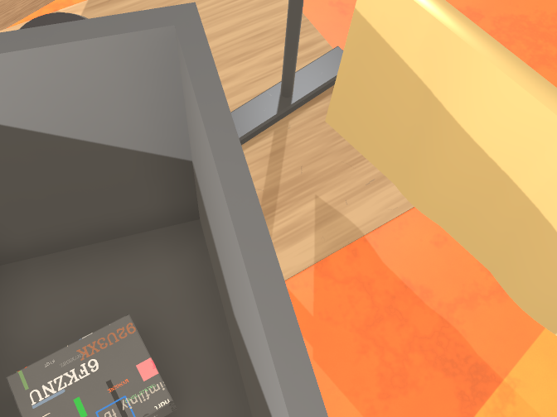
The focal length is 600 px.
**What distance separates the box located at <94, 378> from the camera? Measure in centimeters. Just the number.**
40.8

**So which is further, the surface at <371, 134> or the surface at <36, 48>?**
surface at <371, 134>

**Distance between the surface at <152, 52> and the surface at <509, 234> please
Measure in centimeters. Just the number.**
25.8

